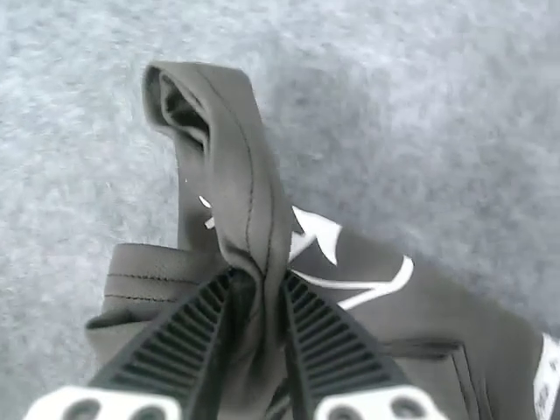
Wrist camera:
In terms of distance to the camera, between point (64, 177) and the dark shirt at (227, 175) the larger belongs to point (64, 177).
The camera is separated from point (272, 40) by 0.200 m.
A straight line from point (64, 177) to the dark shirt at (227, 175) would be 0.133 m long.
